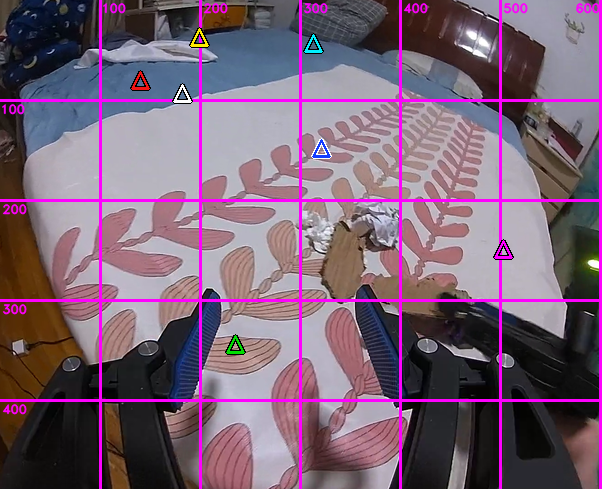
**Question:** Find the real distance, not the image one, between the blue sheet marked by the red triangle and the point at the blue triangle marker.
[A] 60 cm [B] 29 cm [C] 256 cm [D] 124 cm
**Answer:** [A] 60 cm

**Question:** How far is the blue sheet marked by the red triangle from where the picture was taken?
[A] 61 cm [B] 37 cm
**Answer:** [A] 61 cm

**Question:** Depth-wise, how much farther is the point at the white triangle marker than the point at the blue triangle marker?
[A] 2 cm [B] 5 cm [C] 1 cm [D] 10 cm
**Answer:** [D] 10 cm

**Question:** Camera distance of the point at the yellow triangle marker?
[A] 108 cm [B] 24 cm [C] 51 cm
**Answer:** [A] 108 cm

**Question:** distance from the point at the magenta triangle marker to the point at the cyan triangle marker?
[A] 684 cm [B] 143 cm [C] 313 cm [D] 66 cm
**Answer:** [B] 143 cm

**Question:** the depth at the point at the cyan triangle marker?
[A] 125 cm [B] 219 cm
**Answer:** [A] 125 cm

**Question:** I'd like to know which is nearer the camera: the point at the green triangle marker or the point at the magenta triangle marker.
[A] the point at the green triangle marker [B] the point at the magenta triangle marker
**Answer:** [A] the point at the green triangle marker

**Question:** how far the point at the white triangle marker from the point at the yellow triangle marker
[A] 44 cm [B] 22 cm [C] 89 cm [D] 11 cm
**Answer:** [C] 89 cm

